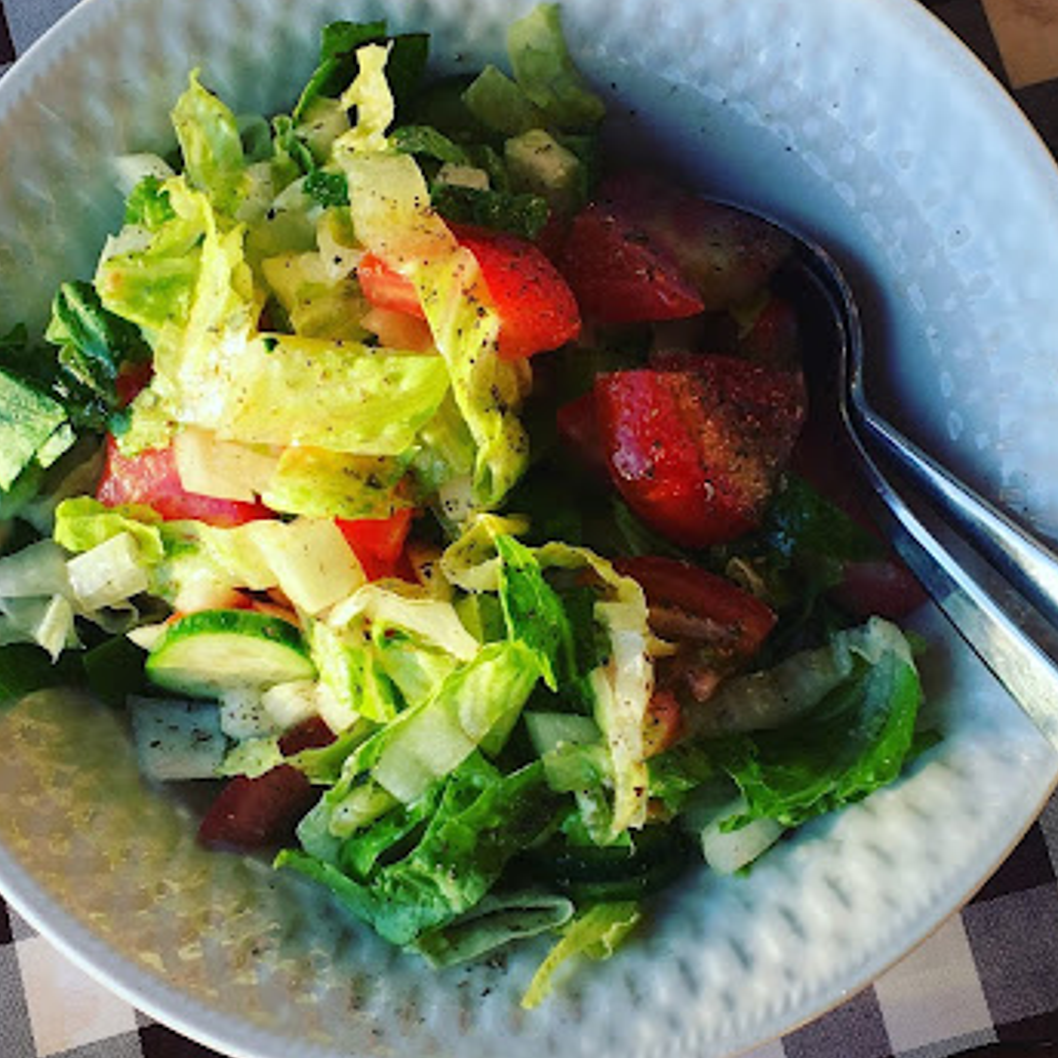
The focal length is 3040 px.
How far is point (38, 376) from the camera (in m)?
0.580
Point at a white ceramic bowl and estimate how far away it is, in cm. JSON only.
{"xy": [739, 127], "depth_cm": 58.9}
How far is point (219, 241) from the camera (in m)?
0.556
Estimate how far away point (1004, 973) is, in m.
0.655
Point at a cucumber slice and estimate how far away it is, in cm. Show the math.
Location: (229, 653)
Edge pixels: (149, 659), (302, 647)
Size in the image = √((302 − 149)² + (659 − 647)²) = 153 px
True size ≈ 2.9 cm
Distance = focal length × true size ÷ size in the image = 3040 × 2.9 ÷ 153 = 57.6 cm
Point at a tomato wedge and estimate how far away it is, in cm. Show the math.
Location: (502, 284)
Edge pixels: (361, 266), (576, 309)
Size in the image = √((576 − 361)² + (309 − 266)²) = 219 px
True size ≈ 4.0 cm
Distance = focal length × true size ÷ size in the image = 3040 × 4.0 ÷ 219 = 55.5 cm
